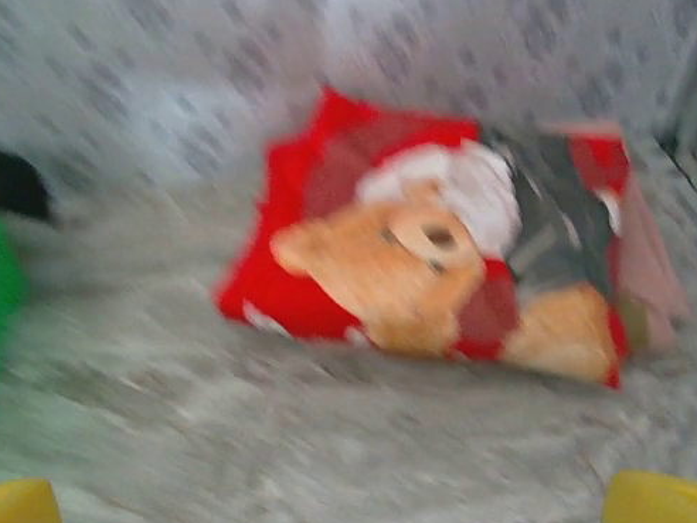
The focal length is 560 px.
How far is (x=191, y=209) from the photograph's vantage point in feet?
1.584

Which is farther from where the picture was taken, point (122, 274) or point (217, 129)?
point (217, 129)

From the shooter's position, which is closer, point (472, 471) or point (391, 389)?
point (472, 471)

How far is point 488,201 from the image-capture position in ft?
1.207

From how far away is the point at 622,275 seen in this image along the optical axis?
1.088ft

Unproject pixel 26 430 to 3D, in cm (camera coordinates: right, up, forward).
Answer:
(-21.1, -11.0, 34.5)

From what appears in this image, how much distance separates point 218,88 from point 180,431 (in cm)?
27.0

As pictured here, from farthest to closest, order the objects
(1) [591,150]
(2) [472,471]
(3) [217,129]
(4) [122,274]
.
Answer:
(3) [217,129]
(4) [122,274]
(1) [591,150]
(2) [472,471]

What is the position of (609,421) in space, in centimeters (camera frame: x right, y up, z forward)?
(14.8, -9.1, 31.4)

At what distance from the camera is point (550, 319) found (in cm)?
30.8

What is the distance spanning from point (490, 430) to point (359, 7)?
309 millimetres

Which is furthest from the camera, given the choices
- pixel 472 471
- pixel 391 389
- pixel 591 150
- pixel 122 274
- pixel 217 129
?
pixel 217 129

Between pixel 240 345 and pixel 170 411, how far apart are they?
0.063 metres

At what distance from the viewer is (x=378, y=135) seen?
16.79 inches

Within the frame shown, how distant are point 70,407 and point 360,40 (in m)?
0.338

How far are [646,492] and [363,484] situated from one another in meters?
0.240

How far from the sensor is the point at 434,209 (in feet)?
1.192

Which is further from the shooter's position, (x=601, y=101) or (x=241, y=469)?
(x=601, y=101)

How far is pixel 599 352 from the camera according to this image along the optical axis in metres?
0.300

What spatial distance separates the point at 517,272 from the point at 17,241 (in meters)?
0.421

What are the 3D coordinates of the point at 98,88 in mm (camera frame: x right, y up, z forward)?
(-199, 137, 438)

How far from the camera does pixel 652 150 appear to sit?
49.4 cm

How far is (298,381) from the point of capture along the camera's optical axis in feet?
1.154
